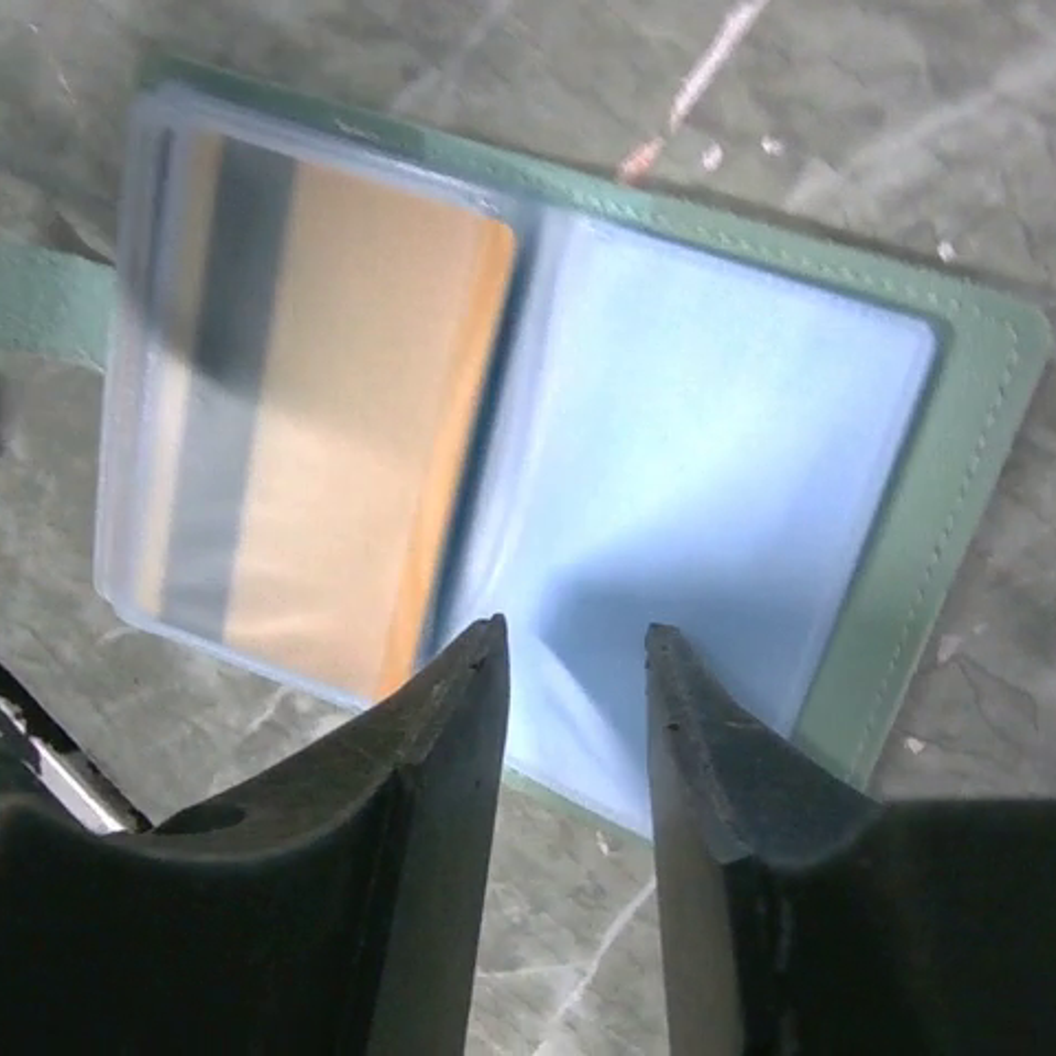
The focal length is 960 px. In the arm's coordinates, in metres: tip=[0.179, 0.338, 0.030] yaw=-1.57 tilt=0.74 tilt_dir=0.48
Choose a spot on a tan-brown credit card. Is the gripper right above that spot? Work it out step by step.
Tan-brown credit card: pixel (335, 287)
Where the gripper would land: (599, 622)
Error right in the picture: about -0.040 m
Error up in the picture: about 0.054 m
Picture right, in the arm's axes = (cos(yaw), sin(yaw)) = (cos(-1.57), sin(-1.57)) = (0.001, -1.000)
Picture up, in the arm's axes = (-sin(yaw), cos(yaw)) = (1.000, 0.001)
Move = error right * picture right + error up * picture up = -0.040 * (0.001, -1.000) + 0.054 * (1.000, 0.001) = (0.054, 0.040) m
Goal = tip + move = (0.179, 0.338) + (0.054, 0.040) = (0.233, 0.378) m
Distance to move = sqrt(0.054^2 + 0.040^2) = 0.067 m
Lined up (within 0.02 m)? 0.067 >= 0.02, so no
